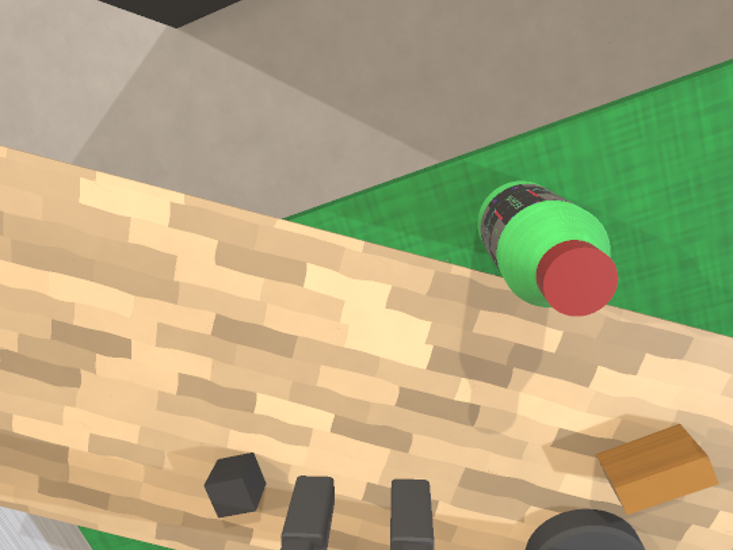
**Question:** Length of the straight line joining the bottle seen at (x=548, y=248) and the block seen at (x=657, y=469) (centimeters)? Answer in JSON.
**Answer:** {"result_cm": 21.3}

**Question:** need distance the point at (x=571, y=53) to the cube seen at (x=235, y=485)
Report lengths in centimeters. Answer in JSON.
**Answer:** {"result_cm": 99.6}

**Question:** the depth at the cube seen at (x=235, y=485) (centimeters)? Answer in JSON.
**Answer:** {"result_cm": 37.1}

**Question:** How far is the block seen at (x=657, y=469) from where the picture was taken (centimeters)? Answer in JSON.
**Answer:** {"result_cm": 33.9}

**Question:** I need to know: is the bottle seen at (x=548, y=248) over 40cm from the camera? Answer in JSON.
**Answer:** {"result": false}

**Question:** Depth estimate for the point at (x=531, y=15), please. Report lengths in centimeters. Answer in JSON.
**Answer:** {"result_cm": 100.1}

**Question:** In this picture, how far from the camera is the point at (x=571, y=53) (centimeters)? Answer in JSON.
**Answer:** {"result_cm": 101.5}

